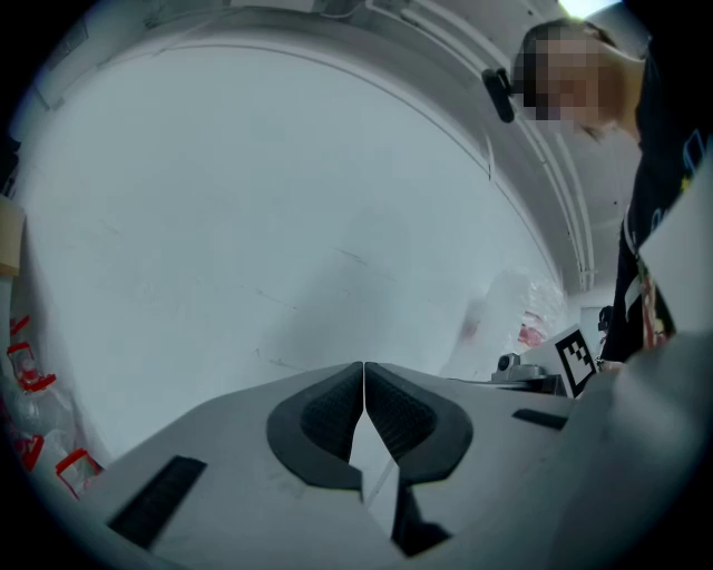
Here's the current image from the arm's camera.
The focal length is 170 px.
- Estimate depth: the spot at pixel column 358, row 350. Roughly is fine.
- The camera is 38 centimetres from the spot at pixel column 358, row 350.
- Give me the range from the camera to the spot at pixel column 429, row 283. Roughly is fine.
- 48 centimetres from the camera.
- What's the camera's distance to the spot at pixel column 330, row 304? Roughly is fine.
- The spot at pixel column 330, row 304 sits about 38 centimetres away.
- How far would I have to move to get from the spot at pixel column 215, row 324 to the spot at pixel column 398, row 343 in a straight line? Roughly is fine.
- I get 43 centimetres.
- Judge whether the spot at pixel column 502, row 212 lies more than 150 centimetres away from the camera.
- nope
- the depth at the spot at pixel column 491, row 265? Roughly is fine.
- About 62 centimetres.
